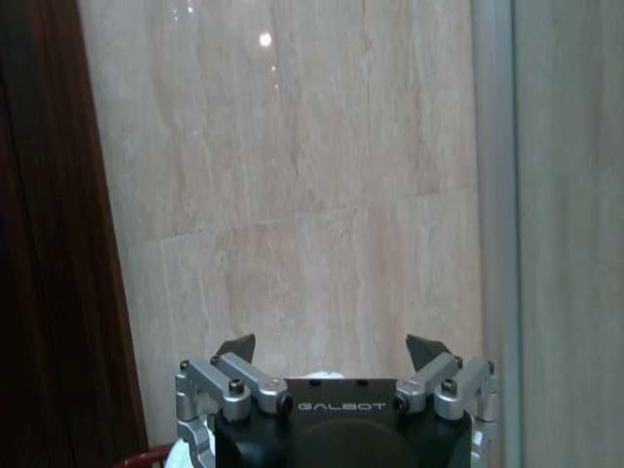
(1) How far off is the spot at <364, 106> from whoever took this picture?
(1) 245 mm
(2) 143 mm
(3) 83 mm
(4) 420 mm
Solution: (4)
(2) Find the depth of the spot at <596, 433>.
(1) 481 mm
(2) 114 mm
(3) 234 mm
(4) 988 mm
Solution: (1)
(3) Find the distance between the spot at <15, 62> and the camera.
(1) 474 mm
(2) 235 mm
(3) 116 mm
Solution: (1)
